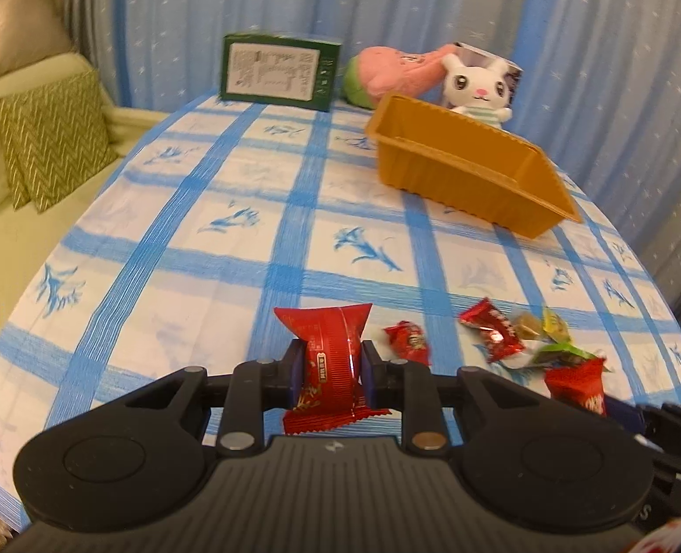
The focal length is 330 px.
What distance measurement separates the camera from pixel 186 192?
0.297 m

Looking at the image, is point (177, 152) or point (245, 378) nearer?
point (245, 378)

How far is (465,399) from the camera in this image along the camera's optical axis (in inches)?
3.31

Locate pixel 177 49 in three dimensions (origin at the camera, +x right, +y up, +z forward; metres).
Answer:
(-0.557, 0.775, 0.821)

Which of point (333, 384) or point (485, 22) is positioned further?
point (485, 22)

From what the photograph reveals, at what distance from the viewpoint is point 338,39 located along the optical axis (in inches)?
19.97

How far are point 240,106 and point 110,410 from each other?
1.796 feet

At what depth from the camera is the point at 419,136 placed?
1.541 feet

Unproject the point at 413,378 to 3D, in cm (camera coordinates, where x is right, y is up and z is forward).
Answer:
(2.1, -3.0, 9.2)

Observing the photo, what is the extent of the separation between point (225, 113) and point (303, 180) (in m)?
0.233

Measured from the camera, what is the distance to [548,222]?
327 millimetres

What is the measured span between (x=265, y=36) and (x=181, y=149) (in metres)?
0.262

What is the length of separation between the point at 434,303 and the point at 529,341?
90mm

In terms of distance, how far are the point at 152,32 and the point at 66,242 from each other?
1.084 m

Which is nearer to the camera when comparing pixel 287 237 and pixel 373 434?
pixel 373 434

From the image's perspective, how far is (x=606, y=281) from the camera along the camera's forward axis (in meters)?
0.337

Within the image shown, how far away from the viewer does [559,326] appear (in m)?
0.240

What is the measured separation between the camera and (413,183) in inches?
13.96

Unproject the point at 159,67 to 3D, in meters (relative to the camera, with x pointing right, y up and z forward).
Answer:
(-0.651, 0.751, 0.870)

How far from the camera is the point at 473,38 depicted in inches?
23.08

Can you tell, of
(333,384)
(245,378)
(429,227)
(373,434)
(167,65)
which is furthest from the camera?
(167,65)

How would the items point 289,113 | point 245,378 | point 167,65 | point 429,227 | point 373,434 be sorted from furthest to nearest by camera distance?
point 167,65
point 289,113
point 429,227
point 373,434
point 245,378

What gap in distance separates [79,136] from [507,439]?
47.36 inches
